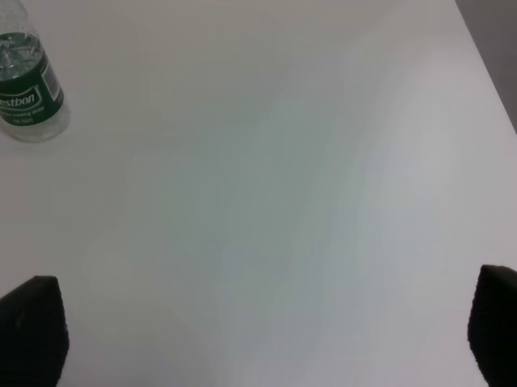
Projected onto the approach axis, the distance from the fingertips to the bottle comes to 24.7 centimetres.
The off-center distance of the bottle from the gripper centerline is 16.4 centimetres to the left.
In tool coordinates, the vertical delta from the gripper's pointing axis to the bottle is 1.3 centimetres up.
